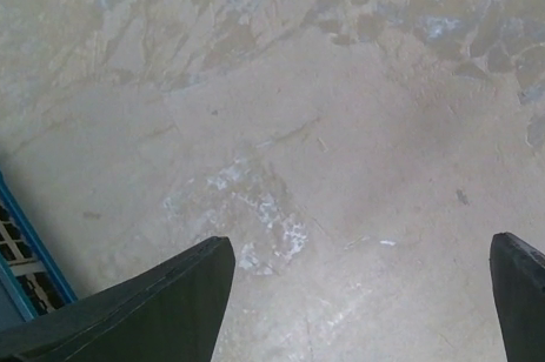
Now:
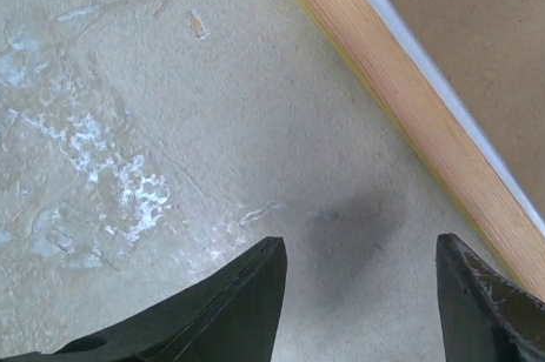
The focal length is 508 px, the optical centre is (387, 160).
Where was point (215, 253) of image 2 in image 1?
[331, 265]
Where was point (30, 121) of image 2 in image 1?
[241, 198]
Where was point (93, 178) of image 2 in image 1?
[270, 226]
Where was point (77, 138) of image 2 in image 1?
[262, 205]
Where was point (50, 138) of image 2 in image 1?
[250, 206]
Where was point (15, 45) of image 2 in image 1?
[236, 160]
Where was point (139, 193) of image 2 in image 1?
[292, 233]
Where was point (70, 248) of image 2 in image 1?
[257, 263]
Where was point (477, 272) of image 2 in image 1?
on the gripper
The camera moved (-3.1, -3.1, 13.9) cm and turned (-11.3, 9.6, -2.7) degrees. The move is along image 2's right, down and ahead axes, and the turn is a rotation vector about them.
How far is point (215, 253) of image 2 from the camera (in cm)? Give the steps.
In image 1: (331, 265)
Lens distortion: small
Corrected for the turn = (331, 265) rotated by (11.3, -9.6, 2.7) degrees = (242, 160)
Shift in y = 160 - 253 = -93 px
Pixels from centre = 160 - 160 = 0 px
Depth = (focal length · move down - pixels from centre · move ahead) / shift = (508 · (-3.1) - 0 · 13.9) / (-93) = (-1574.8 - 0) / (-93) = -1574.8 / (-93) = 16.9 cm
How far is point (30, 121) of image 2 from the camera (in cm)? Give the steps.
In image 1: (241, 198)
Lens distortion: too large to triangulate
Estimated depth ≈ 15.8 cm
